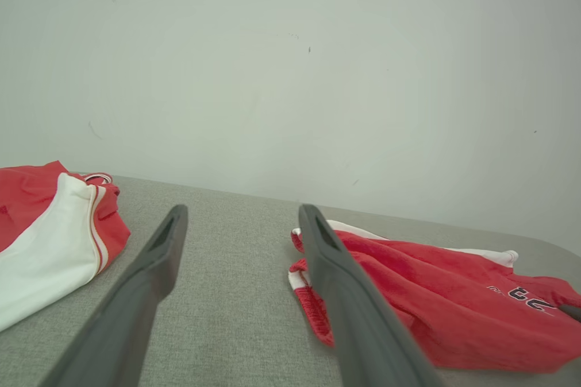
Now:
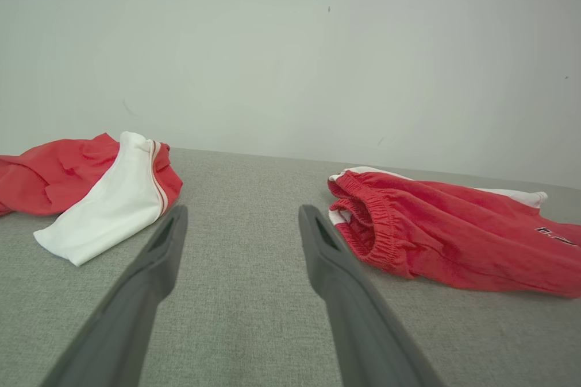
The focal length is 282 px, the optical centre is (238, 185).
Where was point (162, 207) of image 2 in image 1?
[100, 264]
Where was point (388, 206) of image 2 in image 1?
hidden
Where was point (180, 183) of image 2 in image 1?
[127, 233]
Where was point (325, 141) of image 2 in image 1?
[299, 179]
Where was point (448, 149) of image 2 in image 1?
[421, 194]
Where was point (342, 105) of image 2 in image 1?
[317, 144]
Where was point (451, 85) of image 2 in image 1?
[425, 132]
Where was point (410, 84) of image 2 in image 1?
[385, 129]
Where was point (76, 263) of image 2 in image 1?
out of view
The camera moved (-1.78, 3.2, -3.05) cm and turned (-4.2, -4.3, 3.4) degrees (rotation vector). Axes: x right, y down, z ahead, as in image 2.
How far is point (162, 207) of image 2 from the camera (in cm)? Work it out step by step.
In image 1: (100, 264)
Lens distortion: small
With the camera's turn undone = (100, 264) rotated by (4.2, 4.3, -3.4) degrees = (132, 247)
Disparity in y = 247 − 207 = 40 px
Pixels from centre = 247 − 185 = 62 px
Depth = (focal length × move down − pixels from centre × move ahead) ÷ disparity = (282 × 3.2 − 62 × (-3.05)) ÷ 40 = (902.4 − (-189.1)) ÷ 40 = 1091.5 ÷ 40 = 27.3 cm
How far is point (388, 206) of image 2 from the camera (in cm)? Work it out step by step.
In image 1: hidden, so can't triangulate
Depth by eye ≈ 24.1 cm
